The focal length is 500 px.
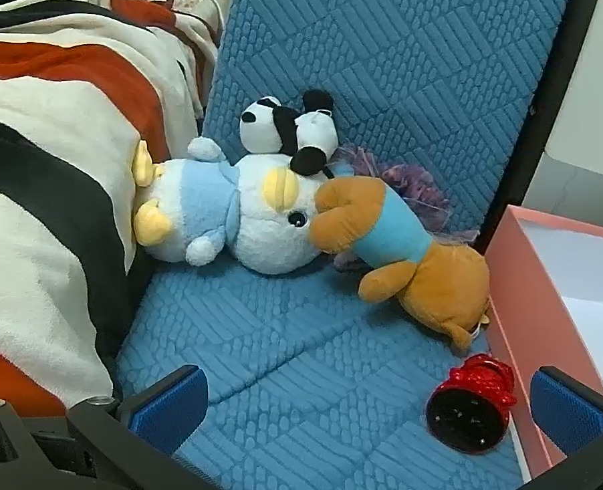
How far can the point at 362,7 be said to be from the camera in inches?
19.08

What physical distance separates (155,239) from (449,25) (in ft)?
1.212

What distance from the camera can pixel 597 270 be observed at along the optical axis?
582mm

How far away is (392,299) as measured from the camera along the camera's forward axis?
0.542 meters

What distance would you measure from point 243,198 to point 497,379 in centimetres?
29.4

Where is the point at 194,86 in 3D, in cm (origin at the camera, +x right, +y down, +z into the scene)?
(-15.0, -21.4, 65.4)

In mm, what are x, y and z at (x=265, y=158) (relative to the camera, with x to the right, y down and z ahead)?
(-38, -90, 519)

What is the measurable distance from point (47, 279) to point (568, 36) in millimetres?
529

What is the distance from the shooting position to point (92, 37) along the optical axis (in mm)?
535

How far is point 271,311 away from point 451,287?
18.0cm

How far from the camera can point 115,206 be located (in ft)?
1.384

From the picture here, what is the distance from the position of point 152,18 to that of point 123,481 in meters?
0.681

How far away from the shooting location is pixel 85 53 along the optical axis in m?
0.495

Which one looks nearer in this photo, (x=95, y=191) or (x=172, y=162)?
(x=95, y=191)

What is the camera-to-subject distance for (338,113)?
54.9 cm

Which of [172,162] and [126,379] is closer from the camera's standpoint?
[126,379]

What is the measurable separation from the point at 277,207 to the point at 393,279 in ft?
0.427

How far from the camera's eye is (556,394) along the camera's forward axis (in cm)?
11.0

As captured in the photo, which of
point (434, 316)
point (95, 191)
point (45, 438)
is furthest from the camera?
point (434, 316)

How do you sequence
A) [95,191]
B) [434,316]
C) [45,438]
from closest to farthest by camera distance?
[45,438], [95,191], [434,316]

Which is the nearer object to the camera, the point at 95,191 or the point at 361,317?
the point at 95,191

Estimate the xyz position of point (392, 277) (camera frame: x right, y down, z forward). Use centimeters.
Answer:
(8.5, 3.0, 46.4)

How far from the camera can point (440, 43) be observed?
49.4 centimetres
